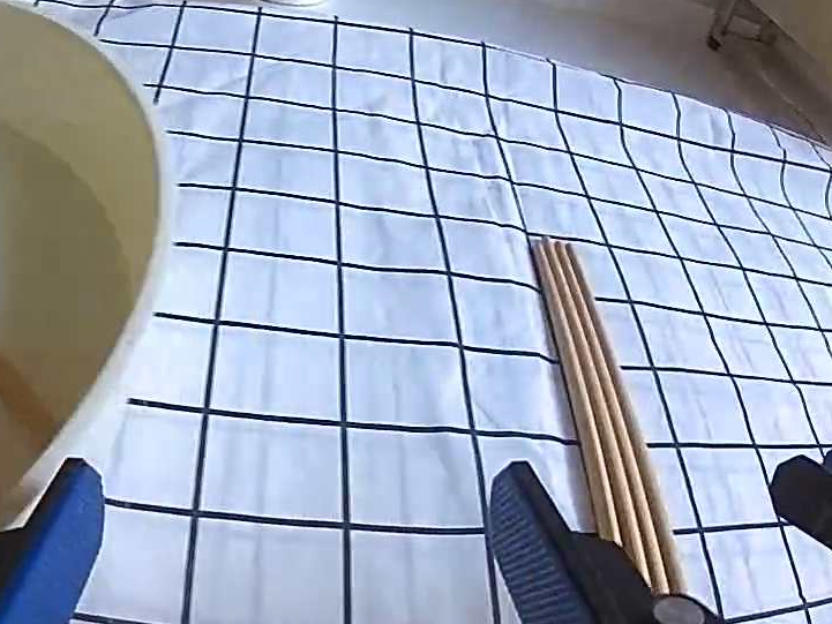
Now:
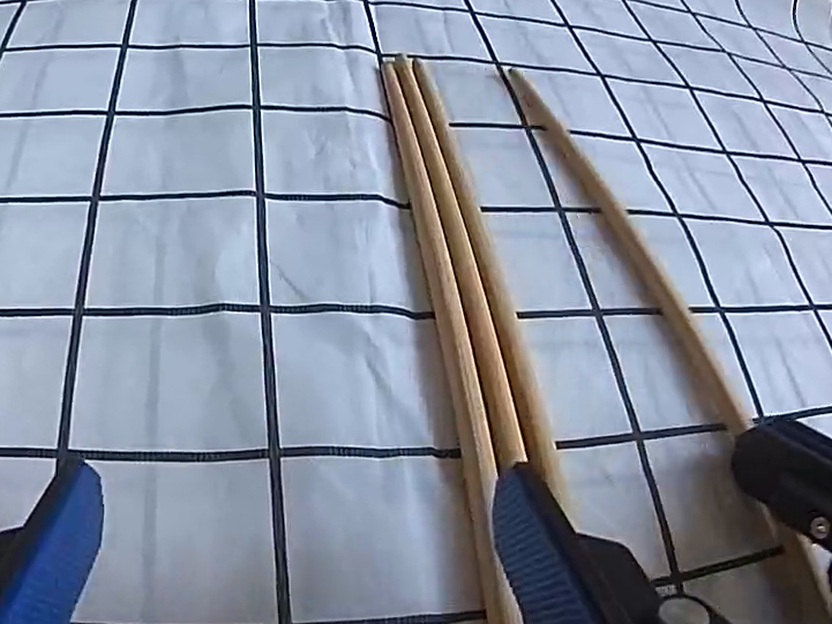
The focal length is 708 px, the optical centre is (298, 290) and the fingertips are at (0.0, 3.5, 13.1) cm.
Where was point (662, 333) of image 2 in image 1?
[716, 462]
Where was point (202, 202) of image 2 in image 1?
[420, 348]
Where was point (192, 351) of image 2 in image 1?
[427, 459]
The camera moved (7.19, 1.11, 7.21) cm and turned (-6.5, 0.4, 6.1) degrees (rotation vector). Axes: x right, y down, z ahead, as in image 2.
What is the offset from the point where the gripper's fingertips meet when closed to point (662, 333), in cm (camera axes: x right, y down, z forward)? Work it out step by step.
In image 1: (716, 462)
Lens distortion: too large to triangulate
Depth ≈ 18.4 cm
Right of the camera ≈ 10.5 cm
Down from the camera ≈ 1.2 cm
From the fingertips = (right, down, depth) - fingertips = (10.5, 1.2, 18.4) - (0.0, 3.5, 13.1) = (10.5, -2.3, 5.3) cm
Between the fingers? no
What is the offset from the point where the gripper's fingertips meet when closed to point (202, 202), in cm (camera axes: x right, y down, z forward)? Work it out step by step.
In image 1: (420, 348)
Lens distortion: small
Without the rotation = (420, 348) rotated by (6.5, -0.4, -6.1) degrees = (416, 255)
Disparity in x = 416 - 202 = 214 px
Pixels from centre = 416 - 298 = 118 px
Depth = (focal length × move right - pixels from centre × move ahead) / disparity = (708 × 7.19 - 118 × 7.21) / 214 = (5090.52 - 850.78) / 214 = 4239.74 / 214 = 19.8 cm
Right of the camera = (x - centre x) × depth / focal length = (202 - 298) × 19.8 / 708 = -2.7 cm
Down from the camera = (y - centre y) × depth / focal length = (202 - 290) × 19.8 / 708 = -2.5 cm
From the fingertips = (right, down, depth) - fingertips = (-2.7, -2.5, 19.8) - (0.0, 3.5, 13.1) = (-2.7, -6.0, 6.7) cm
Between the fingers? no
